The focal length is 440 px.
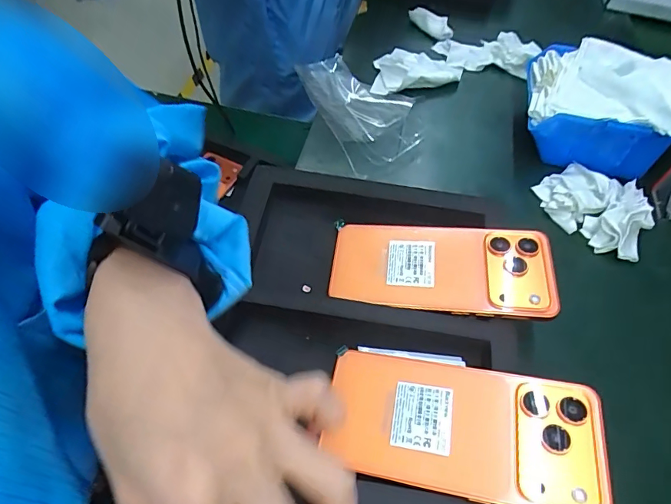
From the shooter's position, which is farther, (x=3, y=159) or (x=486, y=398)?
(x=486, y=398)

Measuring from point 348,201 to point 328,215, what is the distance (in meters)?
0.022

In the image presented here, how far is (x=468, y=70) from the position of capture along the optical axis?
523 millimetres

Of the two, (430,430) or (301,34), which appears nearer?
(430,430)

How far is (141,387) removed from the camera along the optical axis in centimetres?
17.6

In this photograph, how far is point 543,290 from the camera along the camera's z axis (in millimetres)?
307

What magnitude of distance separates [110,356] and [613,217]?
39.8cm

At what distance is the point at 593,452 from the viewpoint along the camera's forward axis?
0.247 meters

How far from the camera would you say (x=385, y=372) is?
0.964 ft

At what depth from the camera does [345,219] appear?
1.221 feet

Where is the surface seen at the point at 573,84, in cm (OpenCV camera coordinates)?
(22.4, -15.7, 41.2)

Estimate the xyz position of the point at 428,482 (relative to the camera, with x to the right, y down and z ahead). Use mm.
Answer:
(53, 133, 253)

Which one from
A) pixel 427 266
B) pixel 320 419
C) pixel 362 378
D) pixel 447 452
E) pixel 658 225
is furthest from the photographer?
pixel 658 225

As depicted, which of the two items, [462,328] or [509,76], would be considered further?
[509,76]

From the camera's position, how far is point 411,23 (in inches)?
22.17

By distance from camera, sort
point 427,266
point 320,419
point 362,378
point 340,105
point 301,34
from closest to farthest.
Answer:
point 320,419
point 362,378
point 427,266
point 340,105
point 301,34

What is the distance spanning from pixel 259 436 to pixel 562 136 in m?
0.388

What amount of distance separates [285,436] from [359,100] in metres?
0.383

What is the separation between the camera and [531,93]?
43.8 centimetres

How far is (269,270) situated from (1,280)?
0.165m

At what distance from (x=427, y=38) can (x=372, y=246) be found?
1.105 ft

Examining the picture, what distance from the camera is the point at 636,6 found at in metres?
0.540

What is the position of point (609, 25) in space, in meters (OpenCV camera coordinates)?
(0.355, -0.293, 0.567)
